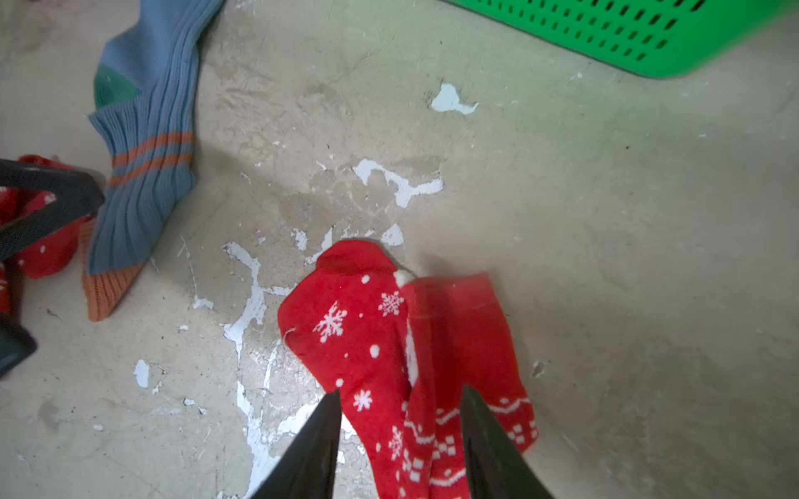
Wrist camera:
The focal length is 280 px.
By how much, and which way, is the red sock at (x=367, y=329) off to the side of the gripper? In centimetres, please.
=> 1.9 centimetres left, roughly.
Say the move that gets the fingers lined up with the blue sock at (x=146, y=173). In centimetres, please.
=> Adjust 18.1 centimetres left and 4.3 centimetres up.
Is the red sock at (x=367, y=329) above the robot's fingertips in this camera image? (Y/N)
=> Y.
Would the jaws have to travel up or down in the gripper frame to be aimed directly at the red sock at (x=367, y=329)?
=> Move the gripper down.
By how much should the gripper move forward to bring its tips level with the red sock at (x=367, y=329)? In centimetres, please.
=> About 6.8 centimetres along the axis.
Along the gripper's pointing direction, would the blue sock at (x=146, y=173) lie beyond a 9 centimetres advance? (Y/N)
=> Y
